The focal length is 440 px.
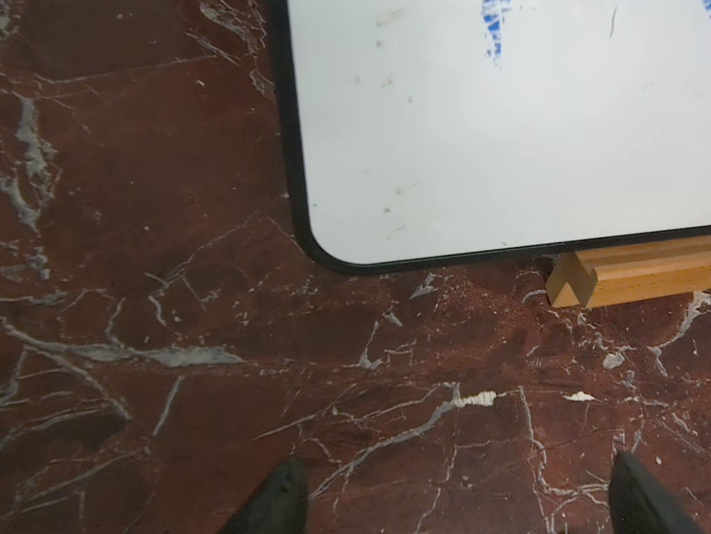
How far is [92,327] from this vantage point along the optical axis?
219 millimetres

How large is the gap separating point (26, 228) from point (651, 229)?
0.908 ft

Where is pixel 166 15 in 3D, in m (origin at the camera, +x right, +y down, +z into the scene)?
(-0.105, -0.136, 0.272)

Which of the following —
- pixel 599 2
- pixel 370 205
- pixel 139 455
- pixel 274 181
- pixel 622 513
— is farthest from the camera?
pixel 274 181

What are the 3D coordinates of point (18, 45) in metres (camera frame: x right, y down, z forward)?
(-0.166, -0.108, 0.262)

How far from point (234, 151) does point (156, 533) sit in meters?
0.157

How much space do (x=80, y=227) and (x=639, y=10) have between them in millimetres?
242

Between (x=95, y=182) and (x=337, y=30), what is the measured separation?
0.170 meters

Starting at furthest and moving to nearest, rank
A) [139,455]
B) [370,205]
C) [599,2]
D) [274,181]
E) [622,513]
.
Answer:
[274,181], [139,455], [370,205], [599,2], [622,513]

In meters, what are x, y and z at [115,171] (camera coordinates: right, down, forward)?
(-0.111, -0.045, 0.241)

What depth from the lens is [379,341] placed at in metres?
0.218

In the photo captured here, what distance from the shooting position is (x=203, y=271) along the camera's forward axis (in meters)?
0.227

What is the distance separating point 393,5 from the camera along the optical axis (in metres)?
0.110

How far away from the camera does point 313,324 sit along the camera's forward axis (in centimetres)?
22.0

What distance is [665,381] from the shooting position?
212 millimetres

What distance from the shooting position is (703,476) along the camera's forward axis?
0.650ft

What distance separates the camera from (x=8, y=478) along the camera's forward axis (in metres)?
0.202

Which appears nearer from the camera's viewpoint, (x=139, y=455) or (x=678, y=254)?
(x=678, y=254)

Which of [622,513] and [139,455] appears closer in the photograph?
[622,513]

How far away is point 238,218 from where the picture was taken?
23.5 cm

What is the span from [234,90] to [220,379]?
0.143m

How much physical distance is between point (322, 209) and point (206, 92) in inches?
5.66

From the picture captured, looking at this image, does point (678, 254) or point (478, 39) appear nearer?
point (478, 39)
